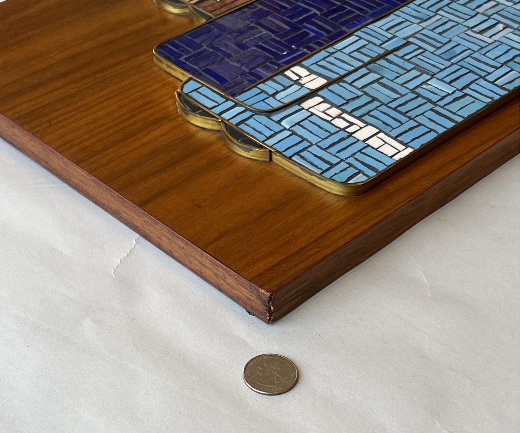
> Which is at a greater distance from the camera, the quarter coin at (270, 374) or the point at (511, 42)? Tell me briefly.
My answer is the point at (511, 42).
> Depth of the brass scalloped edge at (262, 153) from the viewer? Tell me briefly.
It's 571 mm away.
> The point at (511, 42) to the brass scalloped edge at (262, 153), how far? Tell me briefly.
That's roughly 178 mm.
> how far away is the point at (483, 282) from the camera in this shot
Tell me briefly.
Around 542 mm.
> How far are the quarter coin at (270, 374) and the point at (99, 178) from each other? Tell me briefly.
About 139 mm apart.
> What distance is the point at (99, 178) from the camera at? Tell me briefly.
Its depth is about 562 mm.
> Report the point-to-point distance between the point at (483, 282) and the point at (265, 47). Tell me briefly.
Approximately 194 mm.
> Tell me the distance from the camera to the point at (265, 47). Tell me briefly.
The camera is 638 mm from the point at (265, 47).
